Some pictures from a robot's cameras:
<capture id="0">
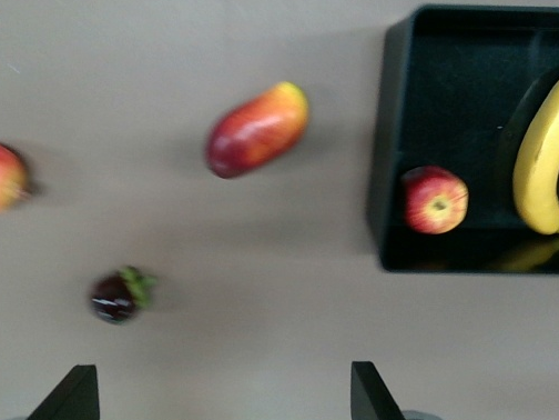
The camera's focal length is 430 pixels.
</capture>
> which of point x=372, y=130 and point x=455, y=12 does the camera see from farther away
Point x=372, y=130.
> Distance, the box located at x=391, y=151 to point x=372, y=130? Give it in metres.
0.095 meters.
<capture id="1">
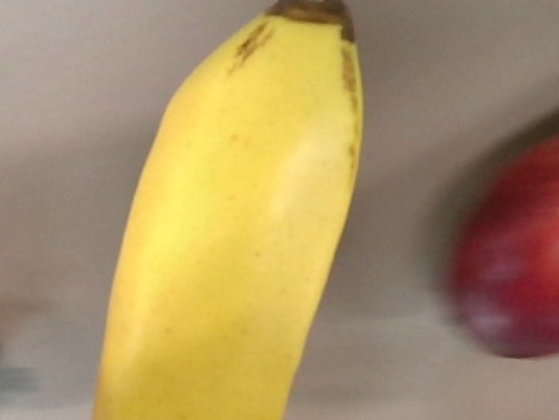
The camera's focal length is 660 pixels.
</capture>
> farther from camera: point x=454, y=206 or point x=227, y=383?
Point x=454, y=206.
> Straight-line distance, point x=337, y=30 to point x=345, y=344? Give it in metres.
0.201 meters.
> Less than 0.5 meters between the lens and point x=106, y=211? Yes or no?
Yes.
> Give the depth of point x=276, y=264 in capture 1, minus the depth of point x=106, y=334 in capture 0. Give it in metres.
-0.451 meters.
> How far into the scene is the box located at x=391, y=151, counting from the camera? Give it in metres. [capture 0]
0.389 meters.
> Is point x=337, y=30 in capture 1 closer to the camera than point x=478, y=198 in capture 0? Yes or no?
Yes.
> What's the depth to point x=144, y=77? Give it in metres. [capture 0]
0.444 meters.
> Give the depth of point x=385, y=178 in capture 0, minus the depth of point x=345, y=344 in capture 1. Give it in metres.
0.125 meters.
